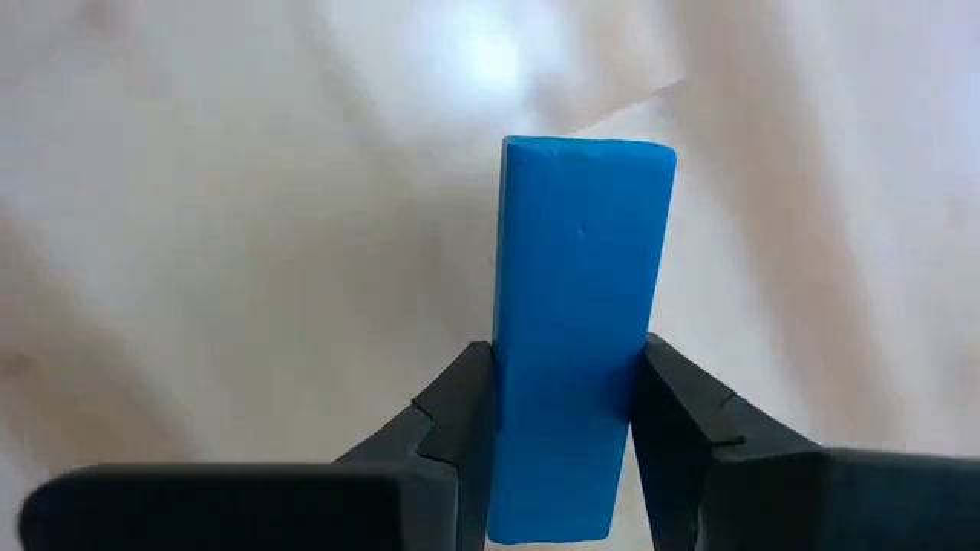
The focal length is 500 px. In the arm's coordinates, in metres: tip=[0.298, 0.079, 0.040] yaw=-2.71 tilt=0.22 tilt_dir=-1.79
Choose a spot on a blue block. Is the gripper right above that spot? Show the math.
Blue block: at (582, 328)
Spot straight below the gripper: (543, 362)
Error right in the image ~ 0.002 m
Error up in the image ~ 0.012 m
Image right, in the arm's axes = (cos(yaw), sin(yaw)) = (cos(-2.71), sin(-2.71)) = (-0.908, -0.418)
Image up, in the arm's axes = (-sin(yaw), cos(yaw)) = (0.418, -0.908)
Move = error right * image right + error up * image up = 0.002 * (-0.908, -0.418) + 0.012 * (0.418, -0.908) = (0.003, -0.012) m
Goal = tip + move = (0.298, 0.079) + (0.003, -0.012) = (0.301, 0.067) m
Distance to move = sqrt(0.003**2 + (-0.012)**2) = 0.012 m
Lined up (within 0.02 m)? 0.012 < 0.02, so yes
